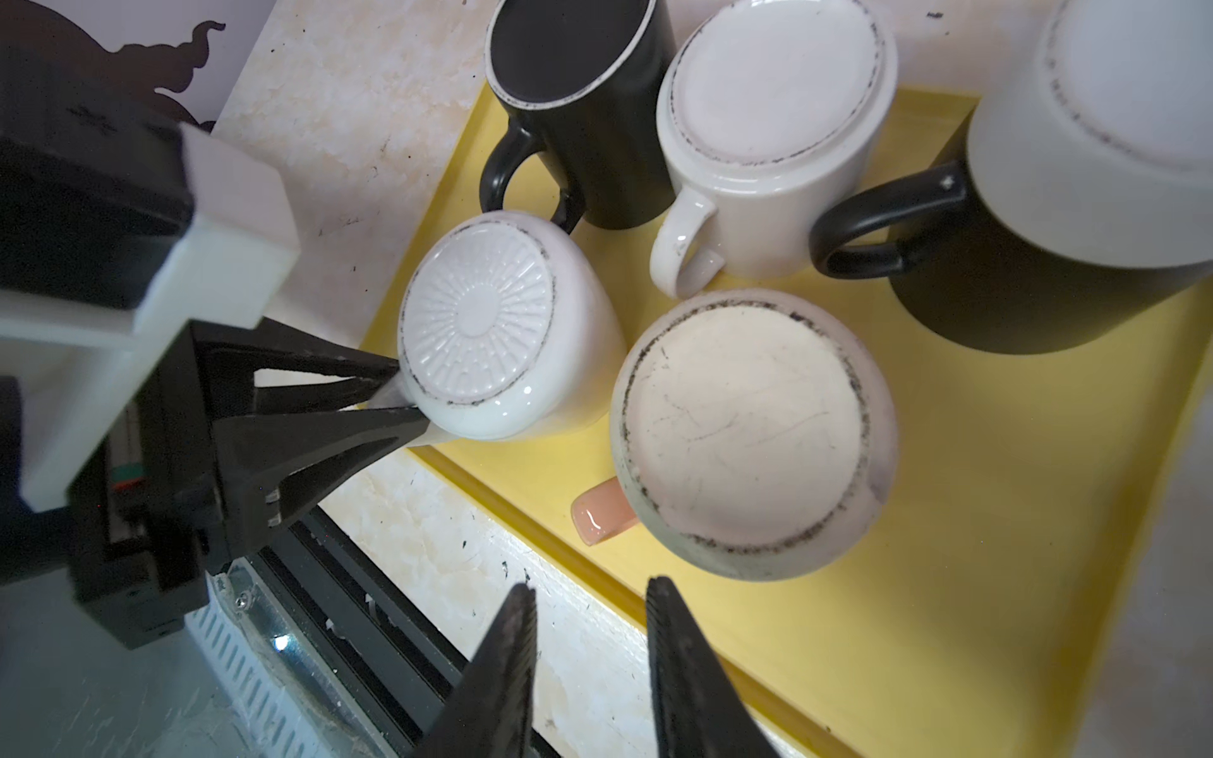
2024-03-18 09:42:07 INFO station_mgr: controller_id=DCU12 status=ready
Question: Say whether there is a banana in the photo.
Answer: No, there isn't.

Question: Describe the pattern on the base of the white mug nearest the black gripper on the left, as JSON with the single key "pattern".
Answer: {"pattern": "raised lines radiating from a central circle"}

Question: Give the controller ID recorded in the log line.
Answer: The controller ID is DCU12.

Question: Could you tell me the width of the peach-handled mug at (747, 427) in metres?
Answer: 0.078 meters.

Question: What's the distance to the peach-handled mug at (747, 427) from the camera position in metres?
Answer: 0.121 meters.

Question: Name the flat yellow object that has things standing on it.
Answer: A tray

